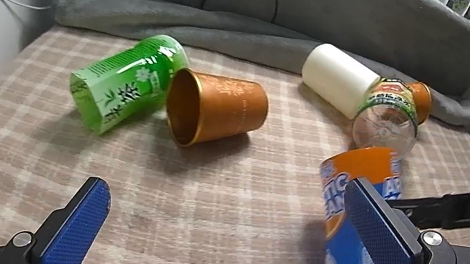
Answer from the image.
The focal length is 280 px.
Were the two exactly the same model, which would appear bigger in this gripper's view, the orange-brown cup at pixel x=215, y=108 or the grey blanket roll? the orange-brown cup
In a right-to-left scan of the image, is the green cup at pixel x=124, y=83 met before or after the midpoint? after
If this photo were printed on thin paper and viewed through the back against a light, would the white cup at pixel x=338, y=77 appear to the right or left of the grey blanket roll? left
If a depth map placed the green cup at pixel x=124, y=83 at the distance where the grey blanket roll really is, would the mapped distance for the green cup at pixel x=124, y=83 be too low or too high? too high
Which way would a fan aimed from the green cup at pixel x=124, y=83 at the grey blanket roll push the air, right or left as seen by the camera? right
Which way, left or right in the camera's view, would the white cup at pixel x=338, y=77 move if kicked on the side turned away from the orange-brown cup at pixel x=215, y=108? left
